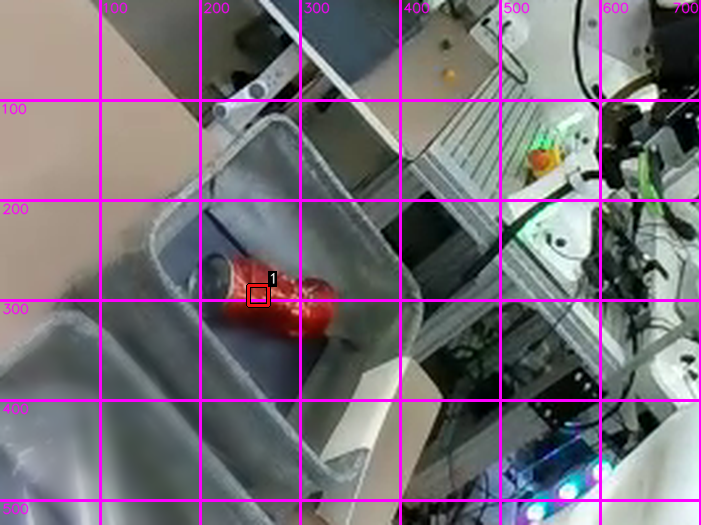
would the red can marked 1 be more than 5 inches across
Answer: No.
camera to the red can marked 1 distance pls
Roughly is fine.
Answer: 30 inches.
